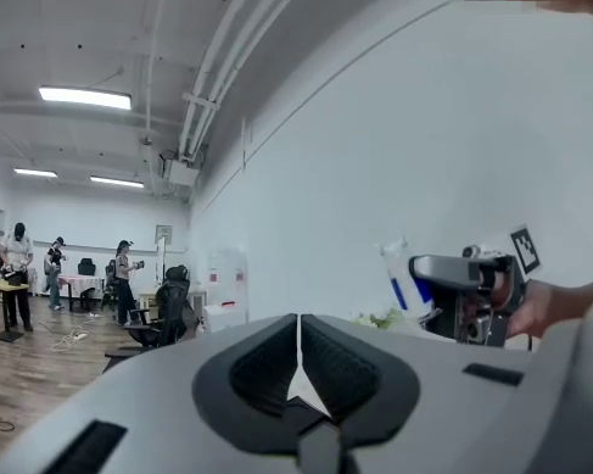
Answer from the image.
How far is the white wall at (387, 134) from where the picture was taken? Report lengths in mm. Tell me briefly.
The range from the camera to the white wall at (387, 134) is 591mm.
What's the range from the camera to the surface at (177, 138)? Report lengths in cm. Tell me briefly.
The surface at (177, 138) has a depth from the camera of 276.5cm.
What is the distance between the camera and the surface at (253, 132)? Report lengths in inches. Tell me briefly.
Looking through the camera, the surface at (253, 132) is about 60.3in away.
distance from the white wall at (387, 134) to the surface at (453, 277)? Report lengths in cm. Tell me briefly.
The distance separating the white wall at (387, 134) and the surface at (453, 277) is roughly 64.8cm.
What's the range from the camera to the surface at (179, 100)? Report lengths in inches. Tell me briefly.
The range from the camera to the surface at (179, 100) is 81.8in.
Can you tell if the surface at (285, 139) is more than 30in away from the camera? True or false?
True
